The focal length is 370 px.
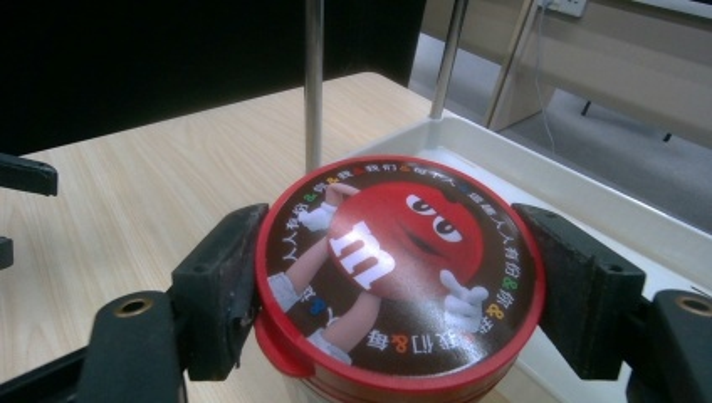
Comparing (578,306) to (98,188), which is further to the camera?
(98,188)

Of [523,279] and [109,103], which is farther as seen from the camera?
[109,103]

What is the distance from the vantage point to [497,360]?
6.8cm

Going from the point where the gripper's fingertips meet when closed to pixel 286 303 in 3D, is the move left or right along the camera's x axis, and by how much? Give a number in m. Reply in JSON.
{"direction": "left", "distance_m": 0.023}

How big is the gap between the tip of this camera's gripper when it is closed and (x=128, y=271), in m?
0.274

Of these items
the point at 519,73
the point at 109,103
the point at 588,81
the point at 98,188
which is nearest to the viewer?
the point at 98,188

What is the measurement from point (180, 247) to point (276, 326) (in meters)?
0.286

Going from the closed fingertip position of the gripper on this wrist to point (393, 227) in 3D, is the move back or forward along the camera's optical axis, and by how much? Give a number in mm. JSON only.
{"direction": "back", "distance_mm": 25}

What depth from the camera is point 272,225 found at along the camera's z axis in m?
0.087

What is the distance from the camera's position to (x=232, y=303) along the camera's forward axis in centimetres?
7.2

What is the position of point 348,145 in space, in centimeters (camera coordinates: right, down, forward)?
(-0.9, -7.2, 47.1)

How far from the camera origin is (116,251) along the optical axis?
313 millimetres

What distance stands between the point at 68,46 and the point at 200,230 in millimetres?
494

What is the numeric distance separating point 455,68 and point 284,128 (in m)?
2.220

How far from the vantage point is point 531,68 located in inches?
66.34

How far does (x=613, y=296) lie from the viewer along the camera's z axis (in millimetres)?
67

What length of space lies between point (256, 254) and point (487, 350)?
0.052m

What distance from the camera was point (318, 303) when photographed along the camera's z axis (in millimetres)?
75

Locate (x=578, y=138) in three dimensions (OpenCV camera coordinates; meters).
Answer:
(1.204, -0.339, 1.958)

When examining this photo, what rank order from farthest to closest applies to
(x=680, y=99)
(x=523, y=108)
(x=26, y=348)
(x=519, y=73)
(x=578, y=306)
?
(x=523, y=108), (x=519, y=73), (x=680, y=99), (x=26, y=348), (x=578, y=306)

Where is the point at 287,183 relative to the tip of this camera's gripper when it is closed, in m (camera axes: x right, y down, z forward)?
(-0.083, -0.026, 0.288)

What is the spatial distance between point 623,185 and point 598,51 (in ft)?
2.044

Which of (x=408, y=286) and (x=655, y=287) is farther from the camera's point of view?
(x=655, y=287)

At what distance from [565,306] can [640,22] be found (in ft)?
5.695

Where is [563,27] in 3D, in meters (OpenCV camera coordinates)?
(0.867, -0.725, 1.511)

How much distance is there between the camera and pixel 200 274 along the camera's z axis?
64mm

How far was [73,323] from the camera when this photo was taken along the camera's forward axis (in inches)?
10.27
